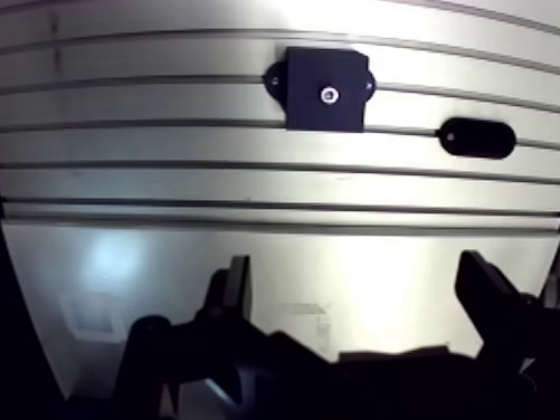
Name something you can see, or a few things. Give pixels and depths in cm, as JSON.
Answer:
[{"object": "low black oval holder", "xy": [477, 137], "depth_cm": 44.9}, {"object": "smooth metal plate", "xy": [290, 263], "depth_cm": 54.0}, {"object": "dark blue block", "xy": [326, 88], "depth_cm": 37.8}, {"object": "slotted aluminium table", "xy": [144, 145], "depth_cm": 47.6}]

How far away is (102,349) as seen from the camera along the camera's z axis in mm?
601

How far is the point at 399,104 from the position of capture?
18.04 inches

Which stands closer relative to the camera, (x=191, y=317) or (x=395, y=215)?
(x=395, y=215)

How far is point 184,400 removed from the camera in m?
0.671

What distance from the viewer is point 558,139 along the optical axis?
1.553 feet

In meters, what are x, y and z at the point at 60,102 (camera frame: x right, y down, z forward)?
(-0.258, -0.128, 0.448)

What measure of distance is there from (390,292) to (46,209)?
1.564 feet

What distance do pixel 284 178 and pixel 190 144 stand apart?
11.5 centimetres

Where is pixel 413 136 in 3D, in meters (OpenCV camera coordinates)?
(0.154, -0.085, 0.475)

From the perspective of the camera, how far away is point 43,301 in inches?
22.01

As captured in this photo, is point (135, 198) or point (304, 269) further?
point (304, 269)

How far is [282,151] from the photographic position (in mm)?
483

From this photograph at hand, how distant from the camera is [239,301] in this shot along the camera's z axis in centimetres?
13.4

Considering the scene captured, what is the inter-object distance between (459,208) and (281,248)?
0.236 m

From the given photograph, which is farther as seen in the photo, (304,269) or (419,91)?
(304,269)

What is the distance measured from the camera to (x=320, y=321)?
584 mm

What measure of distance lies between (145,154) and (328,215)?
0.752 ft
